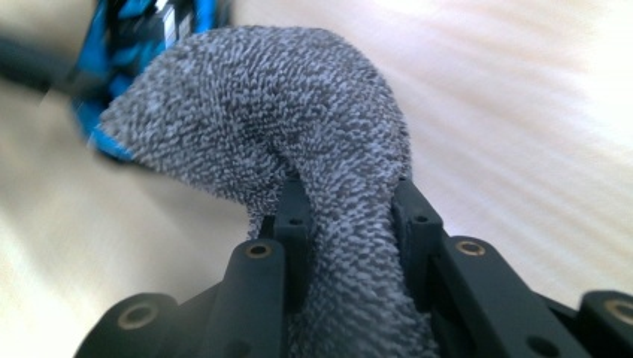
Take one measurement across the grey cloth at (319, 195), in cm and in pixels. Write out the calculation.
True size ≈ 9.7 cm
Edges: (188, 37), (429, 327)
Size in the image = √((429 − 188)² + (327 − 37)²) = 377 px
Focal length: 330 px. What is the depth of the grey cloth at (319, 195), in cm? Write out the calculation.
Distance from the camera = focal length × true size / size in the image = 330 × 9.7 / 377 = 8.5 cm
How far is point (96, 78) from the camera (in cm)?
12.2
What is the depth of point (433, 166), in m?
0.131
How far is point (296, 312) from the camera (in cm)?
7.4
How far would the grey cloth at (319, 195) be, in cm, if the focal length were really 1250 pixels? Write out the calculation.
Distance from the camera = focal length × true size / size in the image = 1250 × 9.7 / 377 = 32.2 cm
